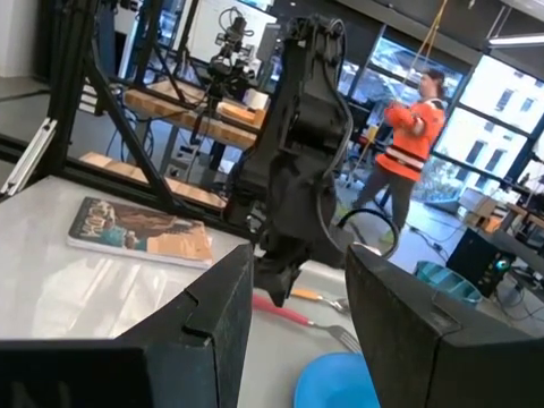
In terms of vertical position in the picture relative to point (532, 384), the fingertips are further up.
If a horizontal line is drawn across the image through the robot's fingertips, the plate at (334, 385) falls below it.
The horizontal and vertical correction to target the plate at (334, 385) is 6.6 cm to the right and 31.8 cm down.
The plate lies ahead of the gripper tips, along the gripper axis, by 25.2 cm.
